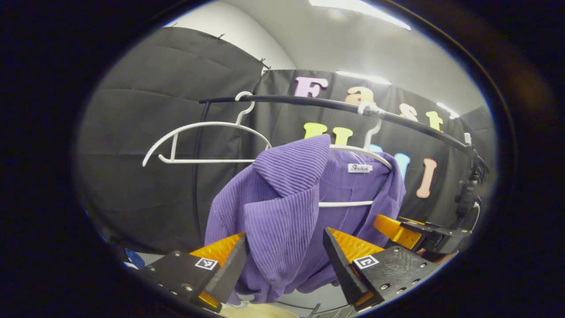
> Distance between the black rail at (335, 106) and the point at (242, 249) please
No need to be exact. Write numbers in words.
Twenty-nine centimetres
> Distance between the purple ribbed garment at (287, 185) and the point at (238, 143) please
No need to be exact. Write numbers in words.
One hundred four centimetres
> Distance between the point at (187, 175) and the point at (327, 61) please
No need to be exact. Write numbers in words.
Two hundred sixty-nine centimetres
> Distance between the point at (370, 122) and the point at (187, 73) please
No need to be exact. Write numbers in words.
One hundred thirty-two centimetres
